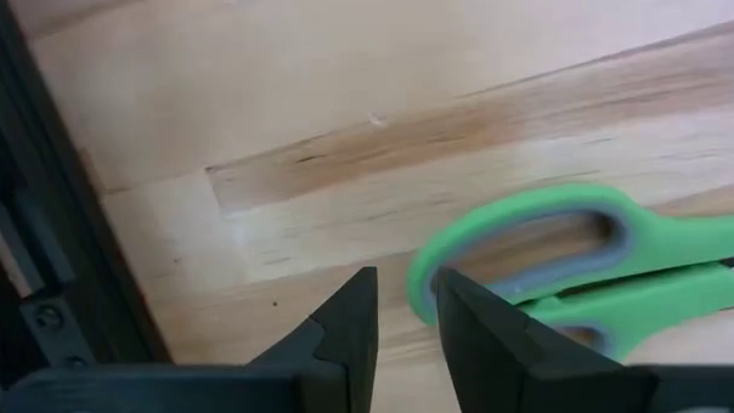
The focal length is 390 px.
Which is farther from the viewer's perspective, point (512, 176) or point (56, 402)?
point (512, 176)

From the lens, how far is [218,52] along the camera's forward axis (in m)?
0.119

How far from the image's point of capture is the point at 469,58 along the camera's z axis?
11.3cm

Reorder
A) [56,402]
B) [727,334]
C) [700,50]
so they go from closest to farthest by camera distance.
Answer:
[56,402]
[700,50]
[727,334]

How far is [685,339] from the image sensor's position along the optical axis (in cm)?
13.3

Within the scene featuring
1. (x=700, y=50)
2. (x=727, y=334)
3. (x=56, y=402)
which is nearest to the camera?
(x=56, y=402)

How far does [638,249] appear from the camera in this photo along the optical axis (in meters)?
0.120

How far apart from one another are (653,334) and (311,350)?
0.132 meters

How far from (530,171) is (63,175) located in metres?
0.149

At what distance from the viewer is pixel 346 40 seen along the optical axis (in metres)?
0.114

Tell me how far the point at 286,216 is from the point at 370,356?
0.064 meters

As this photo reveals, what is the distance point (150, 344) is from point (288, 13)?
4.98 inches

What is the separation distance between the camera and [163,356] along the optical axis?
15.2 centimetres

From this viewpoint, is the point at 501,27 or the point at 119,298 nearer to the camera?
the point at 501,27

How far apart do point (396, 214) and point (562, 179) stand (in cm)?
5.2

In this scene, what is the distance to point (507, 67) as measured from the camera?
0.113 m

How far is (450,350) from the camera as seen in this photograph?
0.302ft

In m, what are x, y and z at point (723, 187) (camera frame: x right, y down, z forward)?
(0.108, -0.006, 0.117)

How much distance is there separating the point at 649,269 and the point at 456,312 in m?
0.079

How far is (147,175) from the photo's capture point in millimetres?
133

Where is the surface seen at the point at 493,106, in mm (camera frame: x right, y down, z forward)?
(37, -30, 116)

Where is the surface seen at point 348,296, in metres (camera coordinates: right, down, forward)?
(-0.004, 0.020, 0.084)

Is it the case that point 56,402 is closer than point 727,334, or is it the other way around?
point 56,402
